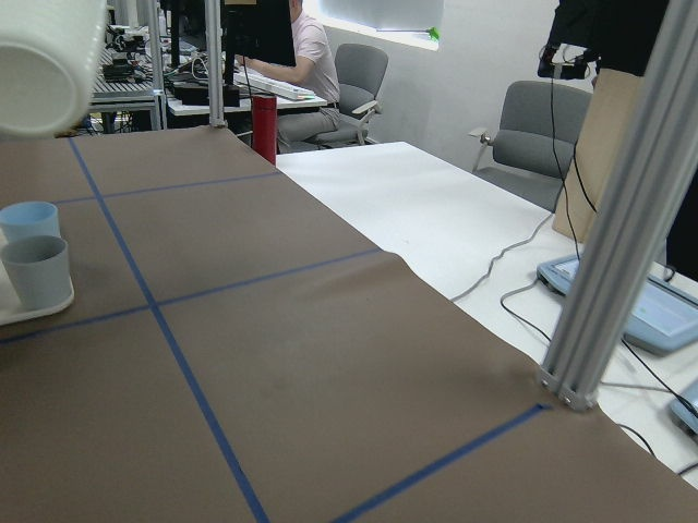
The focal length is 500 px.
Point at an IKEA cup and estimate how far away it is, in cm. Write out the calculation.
Position in the image: (35, 260)
Endpoints: (32, 236), (40, 309)
Apparent span = √((40 - 32)² + (309 - 236)²) = 73 px
Actual span ≈ 9.7 cm
Distance = focal length · actual span / apparent span = 500 · 9.7 / 73 = 66.4 cm
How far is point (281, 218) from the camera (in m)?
0.98
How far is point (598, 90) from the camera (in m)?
1.12
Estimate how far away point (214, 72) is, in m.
1.37
